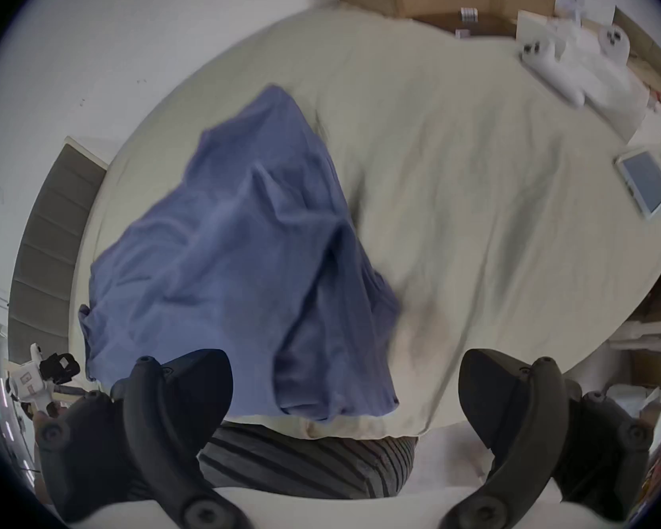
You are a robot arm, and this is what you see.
What's the z-distance of the spot at pixel (398, 354) from the camera?
Options: 0.233 meters | 0.137 meters
0.137 meters

At what distance from the camera does the spot at pixel (455, 83) appear?
Options: 0.044 meters | 0.022 meters | 0.171 meters | 0.086 meters
0.171 meters

Would you say the spot at pixel (447, 134) lies more than 0.13 meters from where the camera is?
Options: Yes | No
Yes

I want to know how far the spot at pixel (308, 374) is from the camera.
Options: 0.154 meters | 0.310 meters | 0.623 meters
0.154 meters

please estimate depth for the spot at pixel (282, 141)
Options: 0.221 meters | 0.357 meters | 0.577 meters | 0.933 meters
0.221 meters

how far away is the spot at pixel (294, 179) from the camera in this shot
Options: 0.558 meters | 0.879 meters | 0.354 meters | 0.224 meters
0.224 meters

